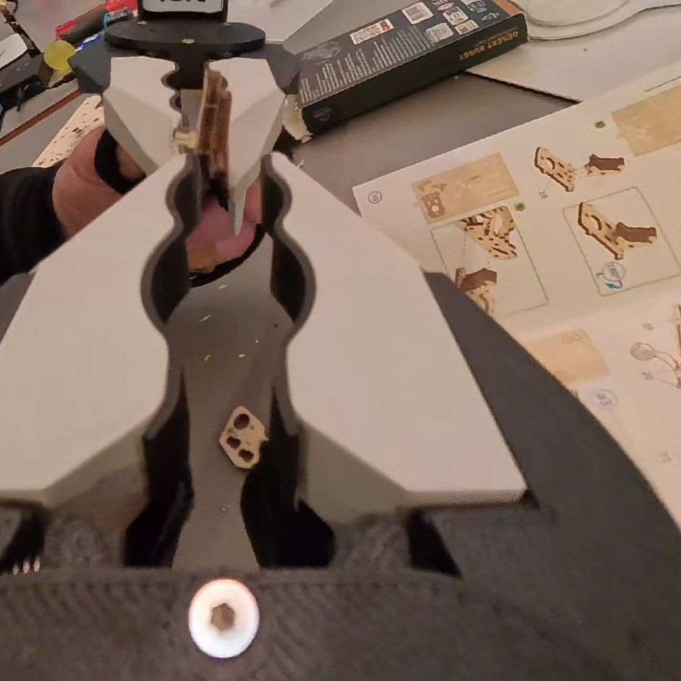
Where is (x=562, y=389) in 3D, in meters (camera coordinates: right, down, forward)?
(0.027, 0.005, 0.085)

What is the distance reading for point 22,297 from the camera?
0.082 meters

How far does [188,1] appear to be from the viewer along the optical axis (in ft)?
0.801

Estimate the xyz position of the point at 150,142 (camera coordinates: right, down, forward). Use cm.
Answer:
(-5.6, -5.9, 15.8)

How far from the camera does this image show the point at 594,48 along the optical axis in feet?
1.202

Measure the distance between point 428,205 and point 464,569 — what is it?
0.738ft

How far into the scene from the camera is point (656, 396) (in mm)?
238

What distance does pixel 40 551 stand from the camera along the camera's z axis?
0.207 ft

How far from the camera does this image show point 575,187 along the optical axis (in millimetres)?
264

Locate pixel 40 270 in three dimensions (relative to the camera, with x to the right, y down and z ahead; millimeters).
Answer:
(-48, -11, 87)

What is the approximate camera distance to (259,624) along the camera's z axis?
5.6 centimetres

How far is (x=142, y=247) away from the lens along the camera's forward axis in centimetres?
9.4

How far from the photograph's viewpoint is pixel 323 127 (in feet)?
1.333
